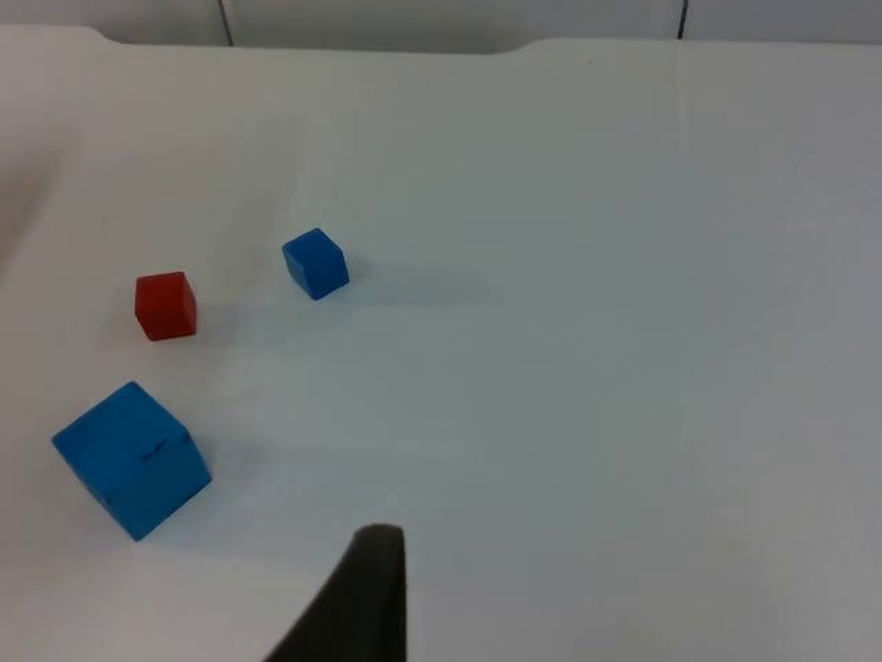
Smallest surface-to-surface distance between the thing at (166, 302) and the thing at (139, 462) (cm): 8
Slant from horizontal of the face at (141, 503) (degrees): 90
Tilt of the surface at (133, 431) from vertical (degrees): 90
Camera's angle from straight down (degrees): 42
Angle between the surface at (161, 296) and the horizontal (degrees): 5
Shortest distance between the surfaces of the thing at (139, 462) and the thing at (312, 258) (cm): 13
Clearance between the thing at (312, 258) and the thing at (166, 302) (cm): 6
